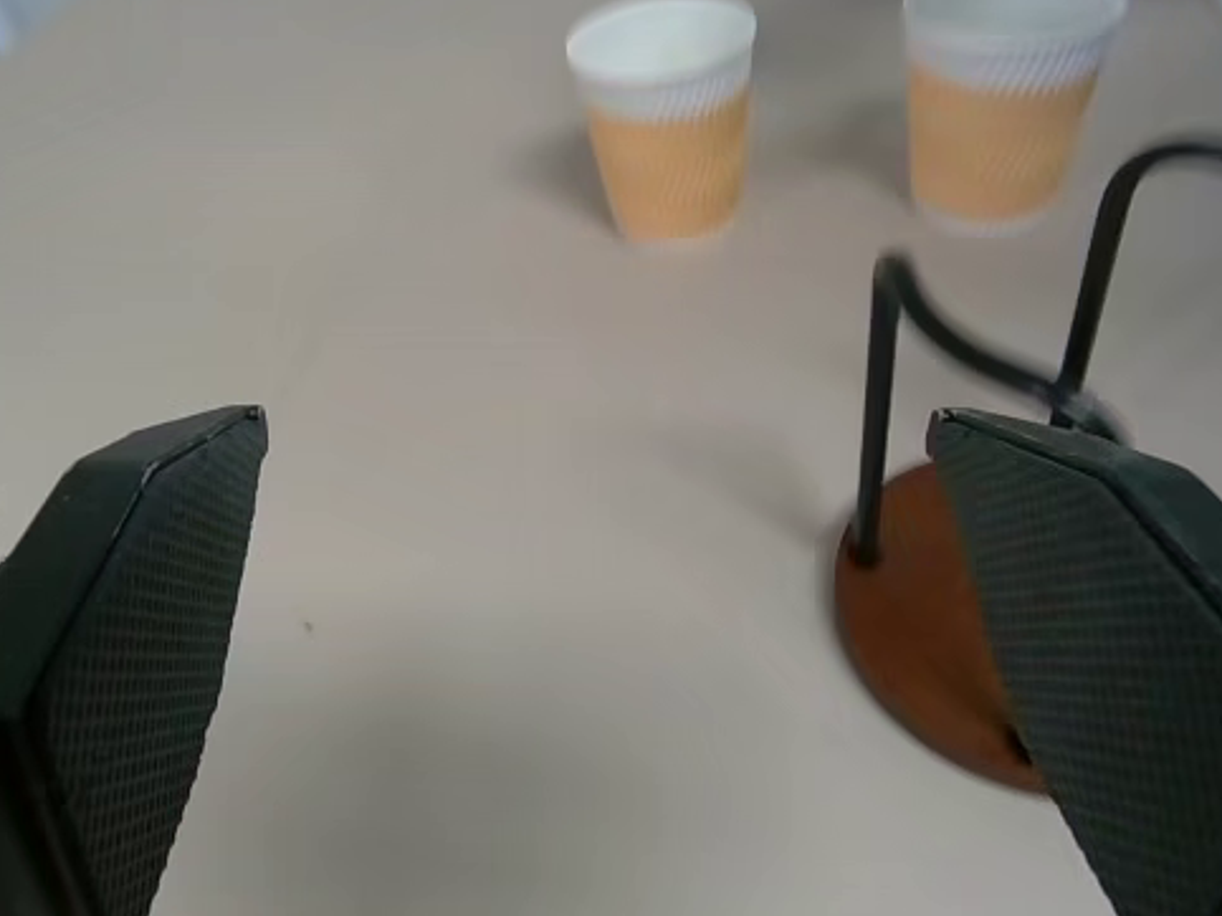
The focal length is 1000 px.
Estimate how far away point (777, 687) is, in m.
0.267
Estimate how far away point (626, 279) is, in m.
0.404
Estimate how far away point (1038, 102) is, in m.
0.343
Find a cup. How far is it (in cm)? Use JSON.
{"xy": [656, 137], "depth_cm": 37.4}
